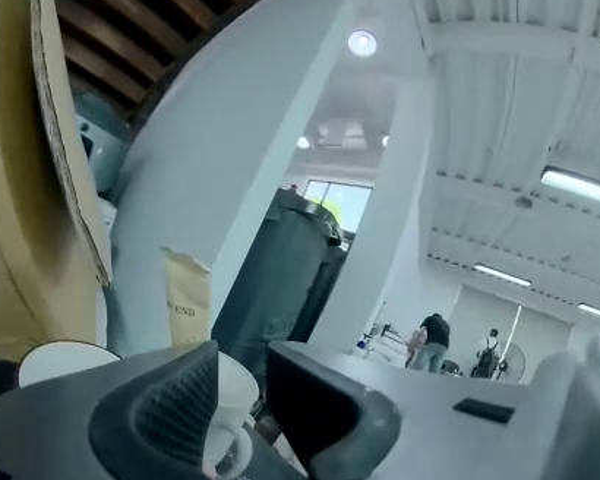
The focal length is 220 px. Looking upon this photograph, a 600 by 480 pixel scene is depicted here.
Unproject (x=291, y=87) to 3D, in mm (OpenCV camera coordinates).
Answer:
(-3, -467, 601)

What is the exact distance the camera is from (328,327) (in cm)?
117.0

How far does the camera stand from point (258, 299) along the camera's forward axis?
0.774 meters

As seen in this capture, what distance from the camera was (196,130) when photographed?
32.91 inches

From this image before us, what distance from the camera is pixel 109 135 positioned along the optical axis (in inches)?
27.95

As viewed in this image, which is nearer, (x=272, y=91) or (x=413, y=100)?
(x=272, y=91)

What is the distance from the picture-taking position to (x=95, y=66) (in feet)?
2.811

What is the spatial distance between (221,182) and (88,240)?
1.733 ft

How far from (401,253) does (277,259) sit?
2.572ft

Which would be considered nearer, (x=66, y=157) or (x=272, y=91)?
(x=66, y=157)

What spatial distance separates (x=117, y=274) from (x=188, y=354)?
1043mm

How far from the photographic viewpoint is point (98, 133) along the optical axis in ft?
2.156

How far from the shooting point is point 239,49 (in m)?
0.980

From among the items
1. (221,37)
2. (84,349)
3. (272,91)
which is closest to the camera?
(84,349)

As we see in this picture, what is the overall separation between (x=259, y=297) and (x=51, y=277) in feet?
2.263

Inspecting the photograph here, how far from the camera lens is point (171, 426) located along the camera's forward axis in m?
0.060

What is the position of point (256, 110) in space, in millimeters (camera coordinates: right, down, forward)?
(-123, -422, 643)
